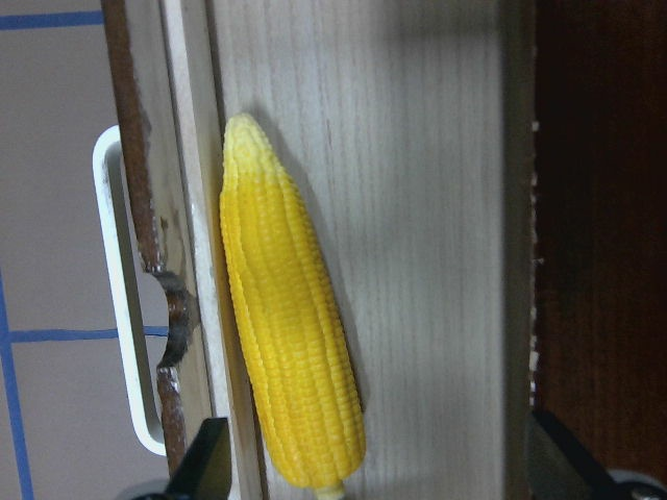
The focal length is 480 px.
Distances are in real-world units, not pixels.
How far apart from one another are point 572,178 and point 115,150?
198 mm

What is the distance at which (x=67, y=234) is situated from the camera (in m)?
0.38

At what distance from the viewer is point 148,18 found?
14.7 cm

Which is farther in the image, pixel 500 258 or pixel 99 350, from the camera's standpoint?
pixel 99 350

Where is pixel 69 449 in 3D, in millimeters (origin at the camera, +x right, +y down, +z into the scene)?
(-224, 166, 404)

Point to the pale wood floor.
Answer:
(427, 207)

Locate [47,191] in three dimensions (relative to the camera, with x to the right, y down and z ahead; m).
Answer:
(-0.224, -0.047, 0.374)

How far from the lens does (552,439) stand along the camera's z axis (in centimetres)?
12.6

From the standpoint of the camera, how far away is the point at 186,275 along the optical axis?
0.542 feet

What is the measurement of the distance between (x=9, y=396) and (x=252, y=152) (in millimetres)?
368

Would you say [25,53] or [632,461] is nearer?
[632,461]

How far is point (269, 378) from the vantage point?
175 millimetres

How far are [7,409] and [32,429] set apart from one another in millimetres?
26

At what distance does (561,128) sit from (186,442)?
0.17 m

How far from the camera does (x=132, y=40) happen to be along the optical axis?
14.6cm

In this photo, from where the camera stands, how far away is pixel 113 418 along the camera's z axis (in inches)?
15.75

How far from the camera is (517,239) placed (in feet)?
0.57

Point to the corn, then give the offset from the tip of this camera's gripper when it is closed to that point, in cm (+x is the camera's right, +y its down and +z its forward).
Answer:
(287, 355), offset (-3.0, -2.0, 1.2)

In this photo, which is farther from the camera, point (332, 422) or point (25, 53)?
point (25, 53)
